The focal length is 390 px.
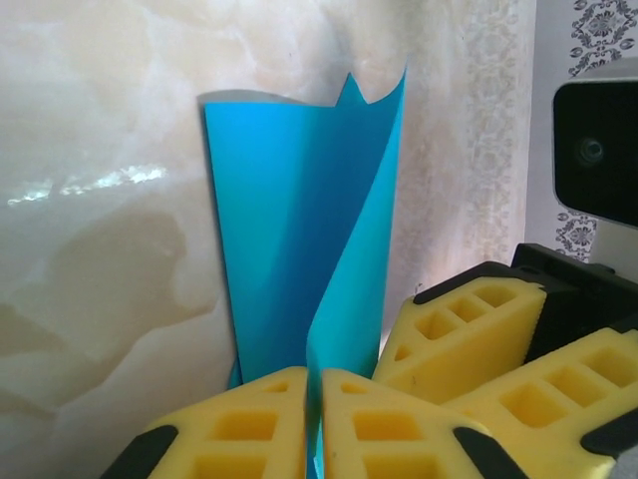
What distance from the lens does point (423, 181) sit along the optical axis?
19.5 centimetres

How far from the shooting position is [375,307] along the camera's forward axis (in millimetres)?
110

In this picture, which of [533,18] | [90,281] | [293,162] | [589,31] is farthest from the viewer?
[589,31]

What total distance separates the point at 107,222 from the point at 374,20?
0.119 meters

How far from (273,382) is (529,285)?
0.080 meters

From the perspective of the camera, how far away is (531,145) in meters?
0.595

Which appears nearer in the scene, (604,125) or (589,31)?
(604,125)

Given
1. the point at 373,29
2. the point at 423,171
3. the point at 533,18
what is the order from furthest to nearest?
the point at 533,18, the point at 423,171, the point at 373,29

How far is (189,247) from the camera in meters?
0.082

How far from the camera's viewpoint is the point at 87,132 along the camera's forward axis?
0.063 m

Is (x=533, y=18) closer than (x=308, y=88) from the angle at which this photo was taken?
No

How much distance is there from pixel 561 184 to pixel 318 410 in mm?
103

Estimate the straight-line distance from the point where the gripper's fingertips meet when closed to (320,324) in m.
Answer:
0.017

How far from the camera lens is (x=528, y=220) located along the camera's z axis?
2.080ft

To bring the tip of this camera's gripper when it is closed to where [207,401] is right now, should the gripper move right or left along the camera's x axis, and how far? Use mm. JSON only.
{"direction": "left", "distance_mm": 20}

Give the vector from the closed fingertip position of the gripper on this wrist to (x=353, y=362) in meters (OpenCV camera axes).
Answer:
(0.010, -0.004, 0.006)

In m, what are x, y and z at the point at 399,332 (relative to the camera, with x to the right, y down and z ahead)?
(0.024, 0.025, 0.109)

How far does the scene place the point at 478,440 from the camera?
0.199ft

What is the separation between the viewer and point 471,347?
103 millimetres

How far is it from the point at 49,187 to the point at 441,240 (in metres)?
0.204

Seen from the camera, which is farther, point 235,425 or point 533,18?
point 533,18

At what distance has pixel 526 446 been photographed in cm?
7.3

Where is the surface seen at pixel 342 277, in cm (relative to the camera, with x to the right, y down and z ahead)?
(0.7, 0.9, 9.8)

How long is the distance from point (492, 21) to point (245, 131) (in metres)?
0.291

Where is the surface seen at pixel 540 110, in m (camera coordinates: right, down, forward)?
(0.338, -0.196, 0.575)

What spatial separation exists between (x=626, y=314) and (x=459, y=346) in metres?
0.049

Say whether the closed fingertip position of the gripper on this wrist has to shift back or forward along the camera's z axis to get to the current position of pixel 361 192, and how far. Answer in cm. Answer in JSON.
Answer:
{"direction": "forward", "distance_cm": 2.8}
